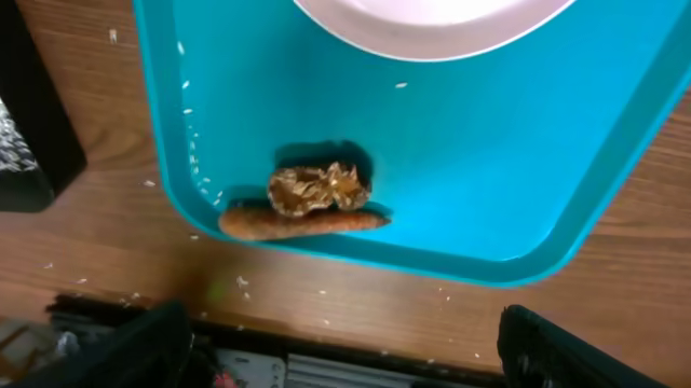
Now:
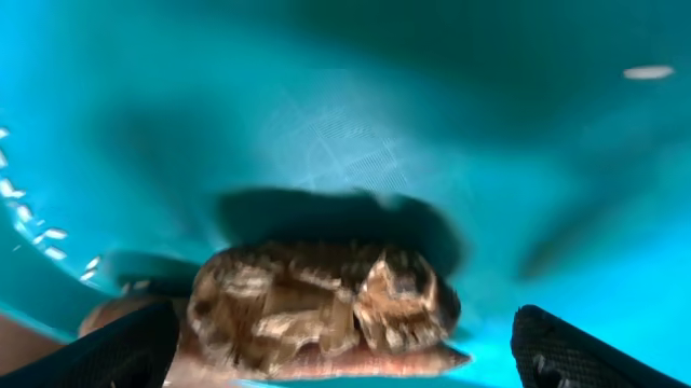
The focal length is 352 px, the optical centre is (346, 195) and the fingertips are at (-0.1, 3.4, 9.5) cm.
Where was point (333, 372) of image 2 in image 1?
[326, 225]
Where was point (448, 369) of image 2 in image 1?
[380, 225]
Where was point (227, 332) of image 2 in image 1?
[281, 197]
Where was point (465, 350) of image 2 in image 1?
[389, 218]
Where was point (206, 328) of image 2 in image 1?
[273, 196]
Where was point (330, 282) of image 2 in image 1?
[317, 170]
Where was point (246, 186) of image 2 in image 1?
[283, 143]
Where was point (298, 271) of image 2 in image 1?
[305, 168]
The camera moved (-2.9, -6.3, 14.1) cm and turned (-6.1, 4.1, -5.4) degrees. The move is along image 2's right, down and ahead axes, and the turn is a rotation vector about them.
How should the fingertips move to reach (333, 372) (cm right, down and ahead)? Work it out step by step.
Same point in image 1: (326, 225)
Lens distortion: small
With the camera's turn undone = (326, 225) rotated by (6.1, -4.1, 5.4) degrees = (300, 184)
Shift in y = 184 − 372 = -188 px
Pixels from centre = 184 − 195 = -11 px
Depth = (focal length × move down − pixels from centre × move ahead) ÷ shift = (352 × (-6.3) − (-11) × 14.1) ÷ (-188) = (-2217.6 − (-155.1)) ÷ (-188) = -2062.5 ÷ (-188) = 11.0 cm
Right of the camera = (x − centre x) × depth ÷ focal length = (333 − 346) × 11.0 ÷ 352 = -0.4 cm
Down from the camera = (y − centre y) × depth ÷ focal length = (372 − 195) × 11.0 ÷ 352 = 5.5 cm
Offset = (right, down, depth) − fingertips = (-0.4, 5.5, 11.0) − (-0.1, 3.4, 9.5) = (-0.3, 2.1, 1.5) cm
Would closing now pinch that exact spot? no
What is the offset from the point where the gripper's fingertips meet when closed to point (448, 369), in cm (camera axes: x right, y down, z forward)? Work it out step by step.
Same point in image 1: (380, 225)
Lens distortion: small
With the camera's turn undone = (380, 225) rotated by (6.1, -4.1, 5.4) degrees = (353, 189)
Shift in y = 189 − 369 = -180 px
Pixels from centre = 189 − 195 = -6 px
Depth = (focal length × move down − pixels from centre × move ahead) ÷ shift = (352 × (-6.3) − (-6) × 14.1) ÷ (-180) = (-2217.6 − (-84.6)) ÷ (-180) = -2133 ÷ (-180) = 11.8 cm
Right of the camera = (x − centre x) × depth ÷ focal length = (448 − 346) × 11.8 ÷ 352 = 3.4 cm
Down from the camera = (y − centre y) × depth ÷ focal length = (369 − 195) × 11.8 ÷ 352 = 5.8 cm
Offset = (right, down, depth) − fingertips = (3.4, 5.8, 11.8) − (-0.1, 3.4, 9.5) = (3.5, 2.4, 2.3) cm
Would closing now pinch that exact spot? no
